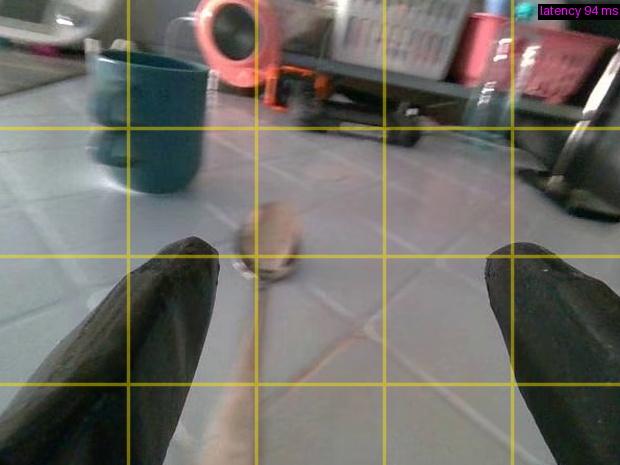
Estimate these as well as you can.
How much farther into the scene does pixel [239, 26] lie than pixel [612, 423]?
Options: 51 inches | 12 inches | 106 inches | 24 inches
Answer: 24 inches
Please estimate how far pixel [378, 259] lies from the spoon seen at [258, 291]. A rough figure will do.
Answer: 4 inches
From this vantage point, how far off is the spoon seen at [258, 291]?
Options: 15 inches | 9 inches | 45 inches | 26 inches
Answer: 9 inches
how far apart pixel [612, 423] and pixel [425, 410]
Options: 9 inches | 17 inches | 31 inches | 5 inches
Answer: 5 inches
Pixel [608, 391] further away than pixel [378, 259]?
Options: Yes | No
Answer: No
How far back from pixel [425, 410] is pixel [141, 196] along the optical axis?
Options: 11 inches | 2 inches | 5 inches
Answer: 5 inches
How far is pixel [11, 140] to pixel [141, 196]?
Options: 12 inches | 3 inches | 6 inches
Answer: 6 inches
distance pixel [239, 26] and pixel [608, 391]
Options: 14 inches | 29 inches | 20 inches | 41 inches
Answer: 29 inches
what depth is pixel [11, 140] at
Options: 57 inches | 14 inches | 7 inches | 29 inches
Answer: 14 inches
